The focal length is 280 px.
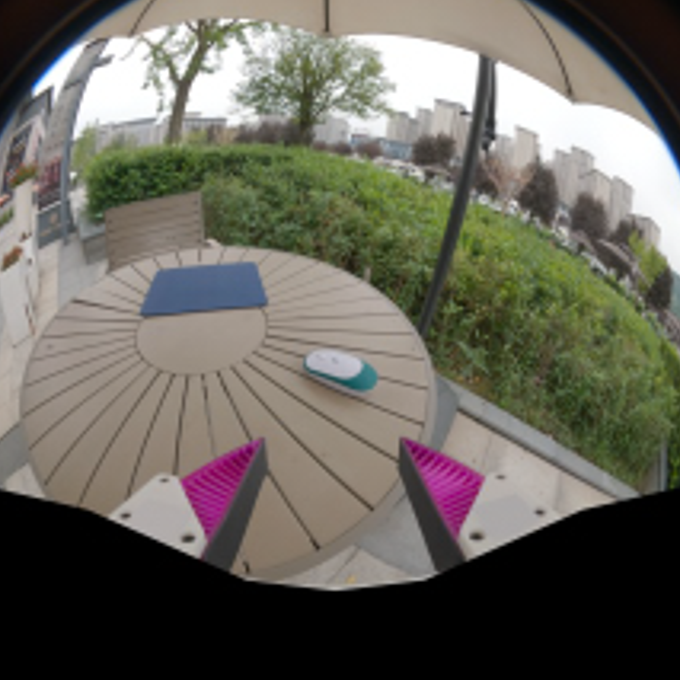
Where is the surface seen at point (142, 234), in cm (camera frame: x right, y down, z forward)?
(-83.3, -44.3, 89.1)

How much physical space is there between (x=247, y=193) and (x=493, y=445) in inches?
108.09

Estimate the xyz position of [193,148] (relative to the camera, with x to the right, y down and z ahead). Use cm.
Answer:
(-189.3, -248.1, 257.7)

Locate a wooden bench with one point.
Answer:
(154, 225)

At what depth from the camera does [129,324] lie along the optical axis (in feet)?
1.292

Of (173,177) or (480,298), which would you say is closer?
(480,298)

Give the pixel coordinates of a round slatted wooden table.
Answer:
(138, 381)

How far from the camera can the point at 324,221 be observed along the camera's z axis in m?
2.013

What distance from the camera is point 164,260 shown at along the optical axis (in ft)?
2.022

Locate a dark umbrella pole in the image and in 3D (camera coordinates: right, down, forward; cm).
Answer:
(461, 189), at (38.2, -46.8, 72.4)

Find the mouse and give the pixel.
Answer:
[340, 371]

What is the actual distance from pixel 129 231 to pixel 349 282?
38.28 inches

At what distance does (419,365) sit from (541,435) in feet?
4.858

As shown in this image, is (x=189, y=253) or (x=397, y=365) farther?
(x=189, y=253)

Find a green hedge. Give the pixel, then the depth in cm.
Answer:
(521, 285), 134.2 cm

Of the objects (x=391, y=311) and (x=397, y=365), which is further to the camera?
(x=391, y=311)

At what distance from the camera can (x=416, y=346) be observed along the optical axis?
496 millimetres

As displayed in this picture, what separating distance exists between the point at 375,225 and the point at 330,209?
40.0cm

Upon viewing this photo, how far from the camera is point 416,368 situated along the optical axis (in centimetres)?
44.3

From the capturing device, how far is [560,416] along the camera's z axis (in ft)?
4.147

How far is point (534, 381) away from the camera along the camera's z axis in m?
1.385

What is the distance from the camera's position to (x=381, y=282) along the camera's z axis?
1811mm
